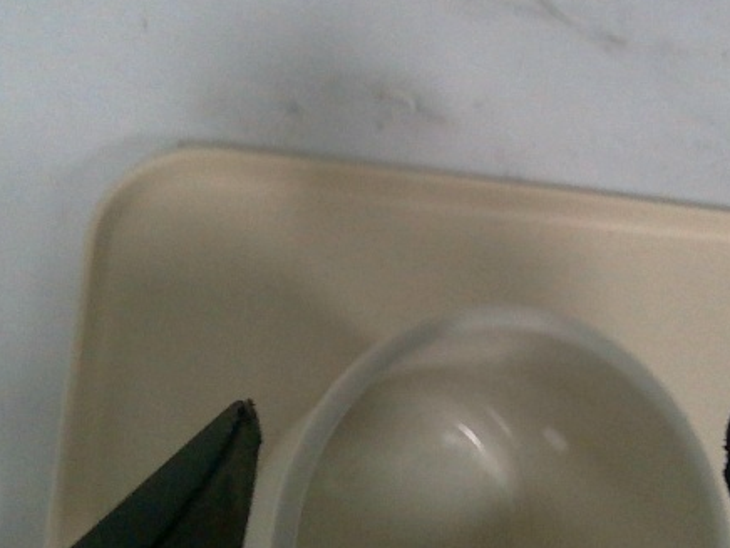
Okay, the spot at pixel (116, 217) versus the spot at pixel (558, 248): which one's closer to the camera?
the spot at pixel (116, 217)

I'd like the distance from the camera to the spot at pixel (245, 158). I need it in inches.
8.4in

Okay, the spot at pixel (496, 129) versus the spot at pixel (124, 124): which one's closer to the camera?
the spot at pixel (124, 124)

Give me the direct distance from the spot at pixel (496, 129) to the spot at pixel (329, 128). I need it in inches.
2.6in

Measure the straight-line distance from the spot at pixel (196, 304) to the spot at pixel (245, 158). I need it in inches.
1.9in

How far away from the viewer does the spot at pixel (329, 128) sit in inches?
9.2in

